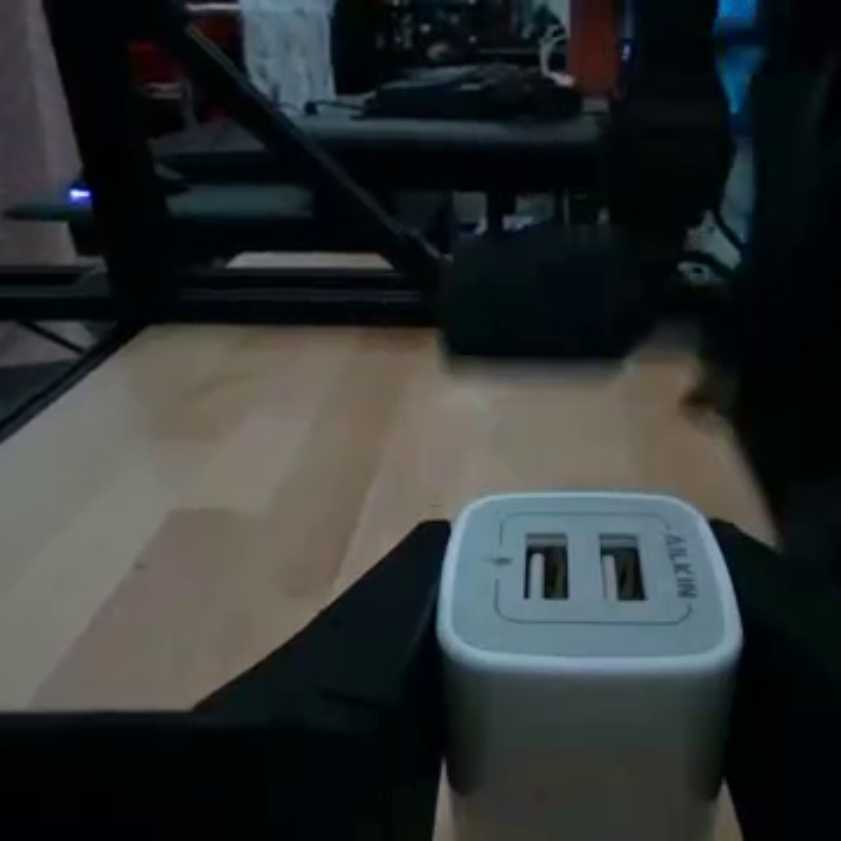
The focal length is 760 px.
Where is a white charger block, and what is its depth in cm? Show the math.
Pixel: (589, 631)
Edges: (442, 665), (737, 665)
Size in the image = 737 - 442 = 295 px
Real size: about 2.8 cm
Depth = focal length * real size / size in the image = 760 * 2.8 / 295 = 7.2 cm
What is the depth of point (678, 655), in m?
0.071
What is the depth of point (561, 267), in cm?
14.7
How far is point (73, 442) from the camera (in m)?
0.381
